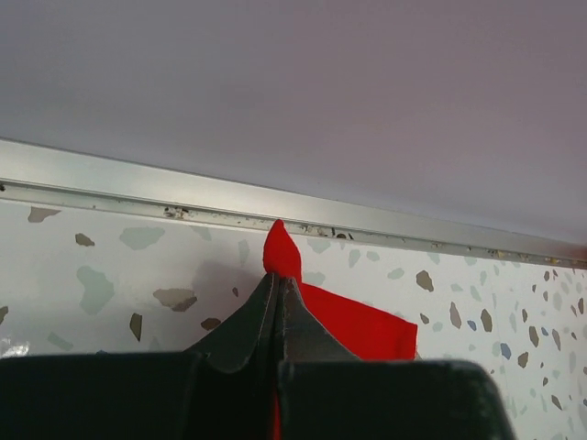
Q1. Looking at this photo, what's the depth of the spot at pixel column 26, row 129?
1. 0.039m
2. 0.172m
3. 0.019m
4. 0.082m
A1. 2

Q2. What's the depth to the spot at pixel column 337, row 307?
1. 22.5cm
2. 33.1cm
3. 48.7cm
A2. 1

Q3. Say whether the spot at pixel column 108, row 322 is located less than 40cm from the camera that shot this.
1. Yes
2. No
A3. 1

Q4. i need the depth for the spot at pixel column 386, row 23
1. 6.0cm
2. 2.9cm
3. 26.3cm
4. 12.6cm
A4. 4

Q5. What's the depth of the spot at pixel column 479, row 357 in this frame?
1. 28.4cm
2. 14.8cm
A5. 1

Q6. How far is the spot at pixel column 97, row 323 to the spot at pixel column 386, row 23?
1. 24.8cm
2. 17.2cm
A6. 2

